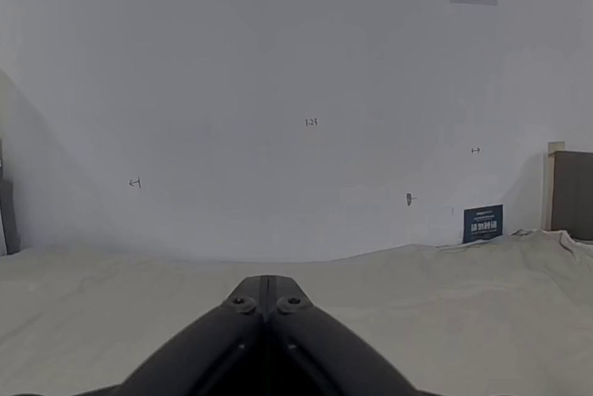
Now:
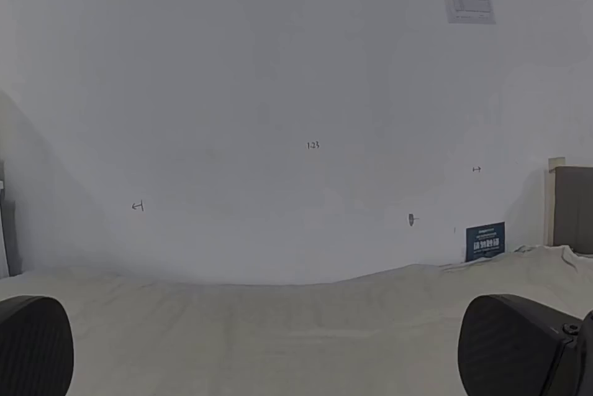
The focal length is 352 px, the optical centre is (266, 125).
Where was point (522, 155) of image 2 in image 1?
[521, 137]
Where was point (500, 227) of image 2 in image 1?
[498, 210]
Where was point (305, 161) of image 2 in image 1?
[303, 138]
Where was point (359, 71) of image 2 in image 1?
[358, 49]
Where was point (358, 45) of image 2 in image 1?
[358, 22]
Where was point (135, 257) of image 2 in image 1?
[132, 234]
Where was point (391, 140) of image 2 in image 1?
[390, 119]
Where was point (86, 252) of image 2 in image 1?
[83, 229]
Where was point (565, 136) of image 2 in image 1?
[565, 121]
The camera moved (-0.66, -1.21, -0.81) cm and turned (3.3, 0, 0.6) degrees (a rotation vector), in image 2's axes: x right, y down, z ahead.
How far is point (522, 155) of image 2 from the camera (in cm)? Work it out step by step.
Match in image 1: (521, 137)
Lens distortion: too large to triangulate
Depth by eye: about 113.2 cm
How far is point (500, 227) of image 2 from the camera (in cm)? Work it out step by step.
Match in image 1: (498, 210)
Lens distortion: too large to triangulate
Depth by eye: about 111.5 cm
